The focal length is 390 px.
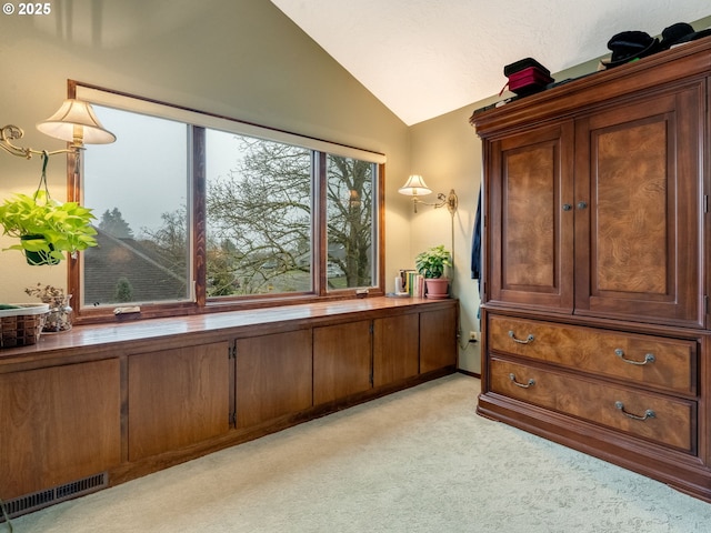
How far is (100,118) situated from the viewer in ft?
7.94

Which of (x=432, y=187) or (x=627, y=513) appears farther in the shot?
(x=432, y=187)

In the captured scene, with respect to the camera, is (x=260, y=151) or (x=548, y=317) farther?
(x=260, y=151)

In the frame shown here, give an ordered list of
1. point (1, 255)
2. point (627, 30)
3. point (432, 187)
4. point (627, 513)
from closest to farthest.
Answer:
1. point (627, 513)
2. point (1, 255)
3. point (627, 30)
4. point (432, 187)

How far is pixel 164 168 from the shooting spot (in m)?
2.68

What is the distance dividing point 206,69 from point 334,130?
1.18 meters

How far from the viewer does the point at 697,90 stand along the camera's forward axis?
6.03 ft

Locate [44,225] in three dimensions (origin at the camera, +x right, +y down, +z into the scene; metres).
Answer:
(-1.43, -0.19, 1.80)

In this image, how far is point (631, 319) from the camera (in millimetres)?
2072

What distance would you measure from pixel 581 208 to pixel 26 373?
290 cm

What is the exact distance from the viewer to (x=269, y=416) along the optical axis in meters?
2.50

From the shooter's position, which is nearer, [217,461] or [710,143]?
[710,143]

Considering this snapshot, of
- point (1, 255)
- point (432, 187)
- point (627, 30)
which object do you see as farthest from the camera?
point (432, 187)

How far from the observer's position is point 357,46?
3.31 metres

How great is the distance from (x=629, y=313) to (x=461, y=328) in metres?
1.77

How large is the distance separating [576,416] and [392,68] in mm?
3029

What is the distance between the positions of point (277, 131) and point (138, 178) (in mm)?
1093

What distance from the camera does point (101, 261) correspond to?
95.7 inches

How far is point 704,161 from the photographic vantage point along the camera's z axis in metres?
1.82

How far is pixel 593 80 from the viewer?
2.12 meters

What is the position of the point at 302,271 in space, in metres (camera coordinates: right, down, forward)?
(-0.47, 0.04, 3.46)

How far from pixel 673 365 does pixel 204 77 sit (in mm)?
3309

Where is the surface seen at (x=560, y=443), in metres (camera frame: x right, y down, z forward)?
(1.23, 1.06, 2.34)
